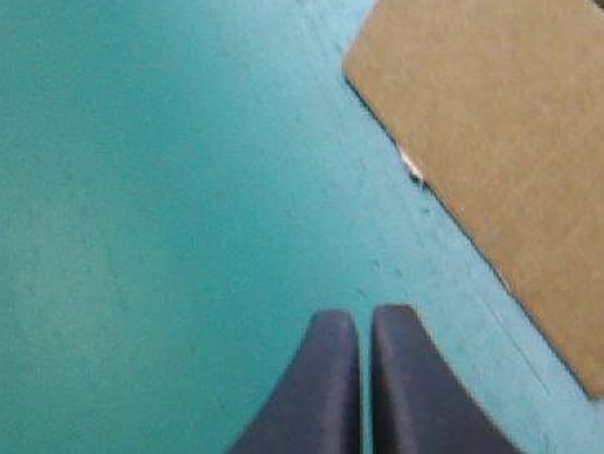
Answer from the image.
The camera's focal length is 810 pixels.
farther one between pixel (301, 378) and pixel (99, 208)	pixel (99, 208)
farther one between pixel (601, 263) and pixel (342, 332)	pixel (601, 263)
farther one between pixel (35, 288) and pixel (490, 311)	pixel (35, 288)
